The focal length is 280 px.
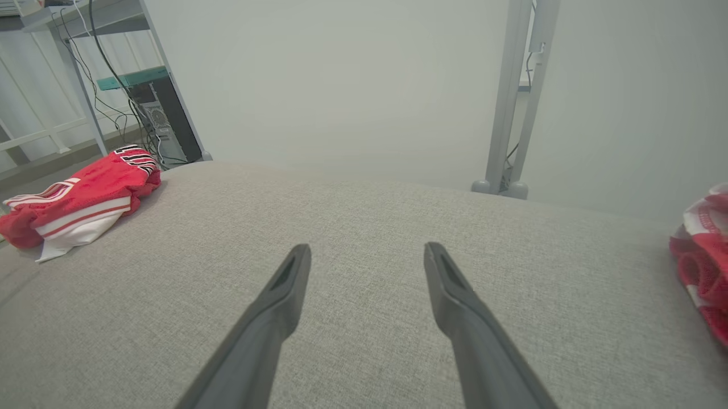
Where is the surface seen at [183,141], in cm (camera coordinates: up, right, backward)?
(33.8, -95.4, -149.2)

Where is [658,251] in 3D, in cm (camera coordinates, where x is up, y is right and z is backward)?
(-4.0, 24.9, -22.7)

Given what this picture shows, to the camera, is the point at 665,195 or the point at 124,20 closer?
the point at 665,195

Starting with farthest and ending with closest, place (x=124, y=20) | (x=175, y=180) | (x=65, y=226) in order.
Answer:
(x=124, y=20)
(x=175, y=180)
(x=65, y=226)

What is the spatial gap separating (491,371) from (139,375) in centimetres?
22.1

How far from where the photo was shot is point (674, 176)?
47.7 cm

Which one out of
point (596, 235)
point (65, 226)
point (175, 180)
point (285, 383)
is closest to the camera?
point (285, 383)

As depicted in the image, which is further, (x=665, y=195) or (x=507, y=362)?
(x=665, y=195)

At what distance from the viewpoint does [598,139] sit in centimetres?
50.6

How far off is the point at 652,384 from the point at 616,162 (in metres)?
0.522

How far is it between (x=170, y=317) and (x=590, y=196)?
71.2 centimetres

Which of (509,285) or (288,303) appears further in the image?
(509,285)

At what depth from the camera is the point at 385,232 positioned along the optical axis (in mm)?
276

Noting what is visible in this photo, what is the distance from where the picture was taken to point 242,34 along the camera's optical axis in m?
0.709

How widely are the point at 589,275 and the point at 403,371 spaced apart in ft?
0.532

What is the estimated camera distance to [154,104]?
122.6 centimetres

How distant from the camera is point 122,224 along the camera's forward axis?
13.70 inches

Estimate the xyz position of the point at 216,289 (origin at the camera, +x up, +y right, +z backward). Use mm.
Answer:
(-70, -120, -231)

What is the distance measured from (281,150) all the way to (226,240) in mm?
626

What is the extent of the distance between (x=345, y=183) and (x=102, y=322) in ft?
0.949

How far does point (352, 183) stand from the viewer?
397 millimetres

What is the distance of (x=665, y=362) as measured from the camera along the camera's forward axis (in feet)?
0.482

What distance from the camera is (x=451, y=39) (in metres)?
0.524
